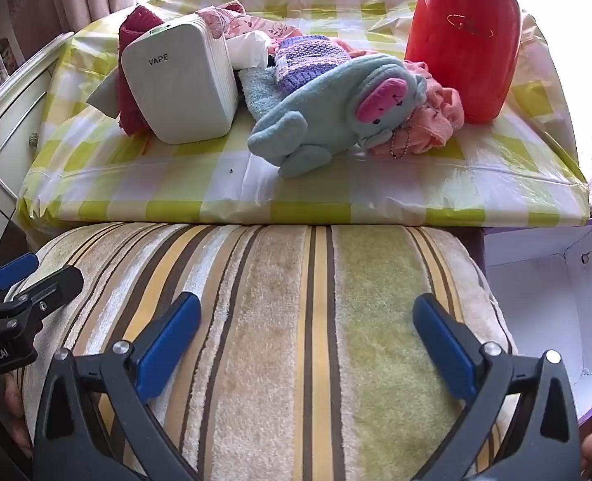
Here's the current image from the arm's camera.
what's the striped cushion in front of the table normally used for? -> sitting or leaning on
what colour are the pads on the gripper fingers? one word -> Blue
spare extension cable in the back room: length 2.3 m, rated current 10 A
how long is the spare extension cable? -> The spare extension cable is 2.3 m long.
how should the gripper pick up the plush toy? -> Grip it gently around the middle of its body, since it's soft and will squash.
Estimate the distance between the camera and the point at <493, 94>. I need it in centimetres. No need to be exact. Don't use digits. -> seventeen centimetres
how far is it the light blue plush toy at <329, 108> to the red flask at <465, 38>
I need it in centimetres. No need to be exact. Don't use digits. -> seventeen centimetres
